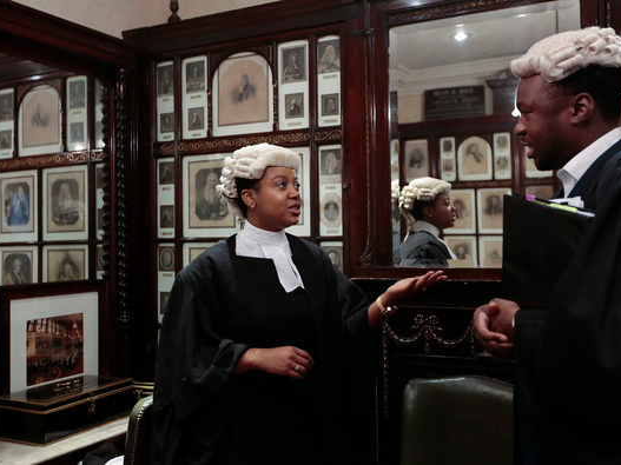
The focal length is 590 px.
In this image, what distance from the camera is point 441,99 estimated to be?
334 cm

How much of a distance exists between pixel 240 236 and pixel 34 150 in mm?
1759

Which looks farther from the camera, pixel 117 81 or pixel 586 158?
pixel 117 81

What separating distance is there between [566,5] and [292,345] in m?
2.09

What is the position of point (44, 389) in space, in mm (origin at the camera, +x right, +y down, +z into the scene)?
(-1450, 854, 3245)

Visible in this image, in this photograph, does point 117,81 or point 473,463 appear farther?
point 117,81

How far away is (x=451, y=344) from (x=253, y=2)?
260cm

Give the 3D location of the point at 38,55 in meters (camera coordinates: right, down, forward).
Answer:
(-1.51, -0.98, 3.31)

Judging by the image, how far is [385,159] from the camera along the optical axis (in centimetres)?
316

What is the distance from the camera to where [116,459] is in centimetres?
239

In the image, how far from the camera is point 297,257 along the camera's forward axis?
2420 millimetres

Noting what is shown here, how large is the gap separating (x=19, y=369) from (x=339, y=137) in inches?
84.5

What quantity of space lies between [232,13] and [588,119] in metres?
2.59

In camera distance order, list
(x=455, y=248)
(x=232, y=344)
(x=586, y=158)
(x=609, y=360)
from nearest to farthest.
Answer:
(x=609, y=360), (x=586, y=158), (x=232, y=344), (x=455, y=248)

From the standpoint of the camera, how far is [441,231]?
10.6 ft

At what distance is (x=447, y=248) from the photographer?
319 centimetres

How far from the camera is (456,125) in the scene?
3.36 m

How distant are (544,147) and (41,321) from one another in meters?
2.85

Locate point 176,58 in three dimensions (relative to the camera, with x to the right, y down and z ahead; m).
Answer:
(-0.85, -1.10, 3.76)

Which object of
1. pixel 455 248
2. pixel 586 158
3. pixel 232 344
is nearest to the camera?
pixel 586 158

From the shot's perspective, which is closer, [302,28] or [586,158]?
[586,158]

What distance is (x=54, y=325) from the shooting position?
340 centimetres

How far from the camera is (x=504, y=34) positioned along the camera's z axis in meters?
3.06
